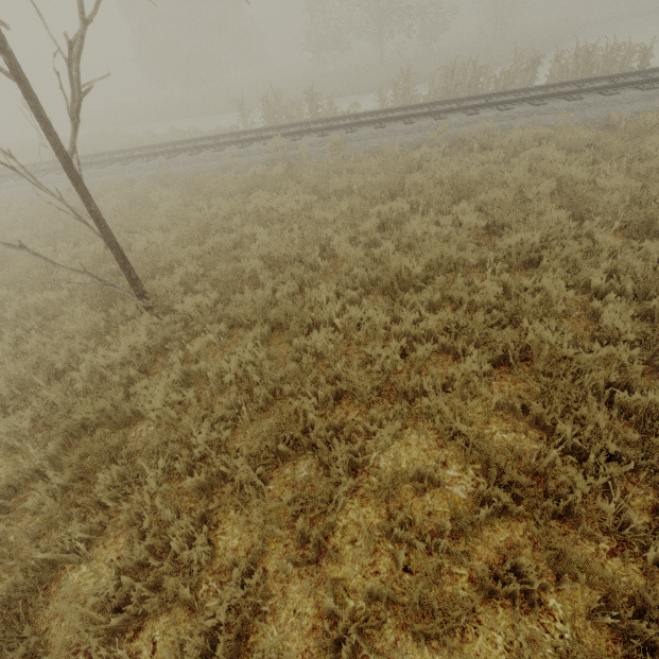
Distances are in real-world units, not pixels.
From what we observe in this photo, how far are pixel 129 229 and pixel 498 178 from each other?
9.35 meters

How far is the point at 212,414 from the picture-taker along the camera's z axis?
3.94m

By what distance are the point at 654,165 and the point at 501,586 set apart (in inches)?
321

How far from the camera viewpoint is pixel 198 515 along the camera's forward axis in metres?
3.08

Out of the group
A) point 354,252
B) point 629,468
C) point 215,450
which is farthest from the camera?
point 354,252

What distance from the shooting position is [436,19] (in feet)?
89.2

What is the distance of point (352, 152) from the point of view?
1006cm

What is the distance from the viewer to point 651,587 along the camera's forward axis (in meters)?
2.45

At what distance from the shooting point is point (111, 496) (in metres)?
3.44

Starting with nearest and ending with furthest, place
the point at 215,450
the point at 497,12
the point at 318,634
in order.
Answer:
1. the point at 318,634
2. the point at 215,450
3. the point at 497,12

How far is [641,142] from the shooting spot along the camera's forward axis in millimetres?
8153

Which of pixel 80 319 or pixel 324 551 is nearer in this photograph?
pixel 324 551

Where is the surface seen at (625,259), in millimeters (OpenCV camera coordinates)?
(4198, -993, 4786)

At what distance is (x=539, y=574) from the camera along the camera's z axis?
8.44 ft

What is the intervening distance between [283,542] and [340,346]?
234cm

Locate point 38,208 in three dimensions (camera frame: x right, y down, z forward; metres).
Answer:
(-9.03, -3.76, 10.66)

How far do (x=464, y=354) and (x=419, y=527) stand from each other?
2192 mm

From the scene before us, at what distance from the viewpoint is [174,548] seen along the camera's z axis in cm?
283

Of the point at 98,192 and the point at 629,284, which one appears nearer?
the point at 629,284

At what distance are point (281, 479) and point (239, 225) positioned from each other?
6203 mm

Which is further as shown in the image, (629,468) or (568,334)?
(568,334)

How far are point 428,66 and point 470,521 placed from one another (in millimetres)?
29290
